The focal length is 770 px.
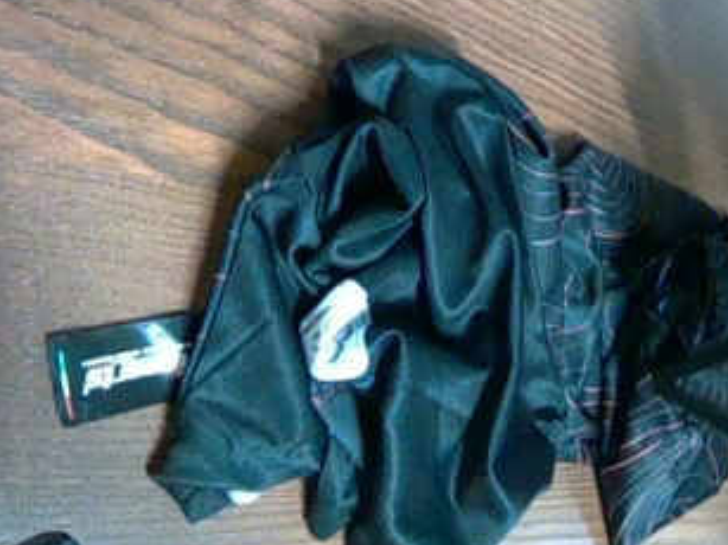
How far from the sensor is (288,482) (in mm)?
309

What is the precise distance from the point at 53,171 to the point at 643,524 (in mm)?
359

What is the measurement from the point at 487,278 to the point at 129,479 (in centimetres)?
14.8

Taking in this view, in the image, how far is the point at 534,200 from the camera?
31.2cm

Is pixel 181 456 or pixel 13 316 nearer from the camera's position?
pixel 13 316

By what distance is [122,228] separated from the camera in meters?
0.268

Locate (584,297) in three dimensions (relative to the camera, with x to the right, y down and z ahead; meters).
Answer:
(0.109, 0.012, 0.371)

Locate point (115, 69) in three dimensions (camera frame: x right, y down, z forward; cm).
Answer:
(-8.0, -6.6, 26.5)

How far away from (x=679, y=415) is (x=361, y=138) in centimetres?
25.4

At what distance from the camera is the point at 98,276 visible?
264 mm

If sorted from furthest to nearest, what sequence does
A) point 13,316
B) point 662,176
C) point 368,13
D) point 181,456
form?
1. point 662,176
2. point 368,13
3. point 181,456
4. point 13,316

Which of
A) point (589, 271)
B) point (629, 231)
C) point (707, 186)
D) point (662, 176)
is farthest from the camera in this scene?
point (707, 186)

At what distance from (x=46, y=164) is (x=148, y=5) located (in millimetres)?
64

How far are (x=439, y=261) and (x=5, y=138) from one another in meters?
0.146

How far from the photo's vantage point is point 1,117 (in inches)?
9.68

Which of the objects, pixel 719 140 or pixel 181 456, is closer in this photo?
pixel 181 456

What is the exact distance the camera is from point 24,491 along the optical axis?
252 millimetres

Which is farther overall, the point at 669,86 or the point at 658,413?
the point at 669,86

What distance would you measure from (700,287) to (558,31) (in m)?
0.158

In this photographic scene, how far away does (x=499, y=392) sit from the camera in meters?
0.298

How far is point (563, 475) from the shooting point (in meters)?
0.412

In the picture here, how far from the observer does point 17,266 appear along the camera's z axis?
0.820 feet

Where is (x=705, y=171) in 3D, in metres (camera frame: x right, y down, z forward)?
(0.228, -0.067, 0.492)
